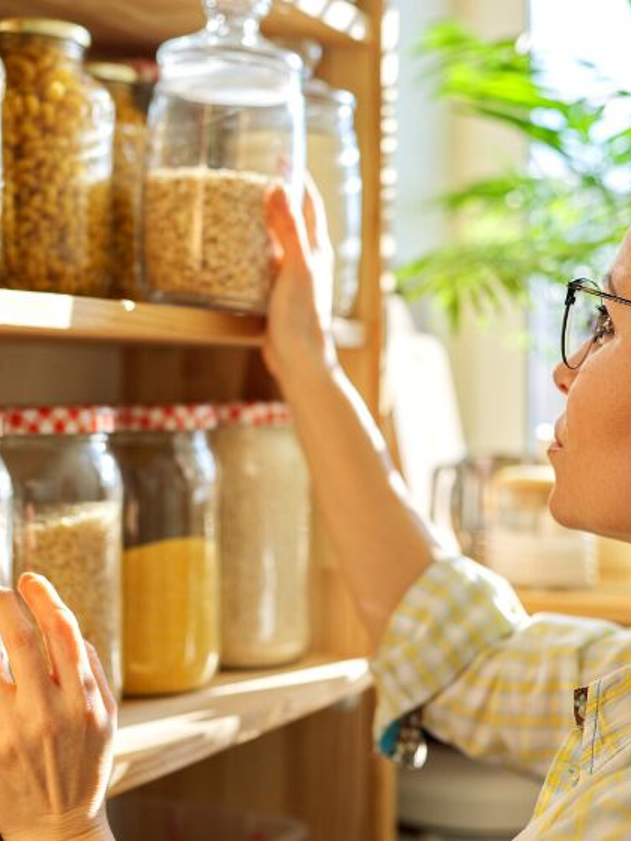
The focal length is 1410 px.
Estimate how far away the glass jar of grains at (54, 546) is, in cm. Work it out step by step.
Edges: (87, 405), (118, 696)
Actual span ≈ 21.7 cm
Span in pixels = √((118 − 87)² + (696 − 405)²) = 293 px
Distance from the camera = focal length × actual span ÷ span in pixels = 1410 × 21.7 ÷ 293 = 104.4 cm
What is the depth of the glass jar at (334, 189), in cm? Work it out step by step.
Edges: (296, 40), (352, 312)
Actual span ≈ 24.7 cm
Span in pixels = √((352 − 296)² + (312 − 40)²) = 278 px
Distance from the camera = focal length × actual span ÷ span in pixels = 1410 × 24.7 ÷ 278 = 125.3 cm
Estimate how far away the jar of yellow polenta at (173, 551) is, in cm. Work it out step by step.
Edges: (163, 405), (169, 695)
Actual span ≈ 23.9 cm
Span in pixels = √((169 − 163)² + (695 − 405)²) = 290 px
Distance from the camera = focal length × actual span ÷ span in pixels = 1410 × 23.9 ÷ 290 = 116.2 cm
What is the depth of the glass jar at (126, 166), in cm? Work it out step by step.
Edges: (118, 62), (144, 298)
Actual span ≈ 18.7 cm
Span in pixels = √((144 − 118)² + (298 − 62)²) = 237 px
Distance from the camera = focal length × actual span ÷ span in pixels = 1410 × 18.7 ÷ 237 = 111.3 cm
